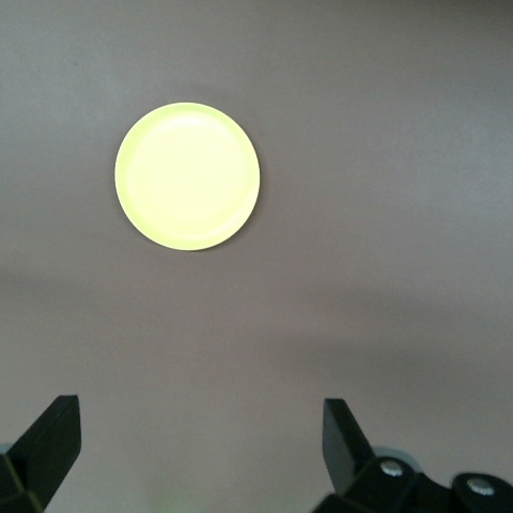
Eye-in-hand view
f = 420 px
To center the yellow plate located at 186,168 on the tool axis, the gripper moves 4.6 centimeters left and 13.1 centimeters up.
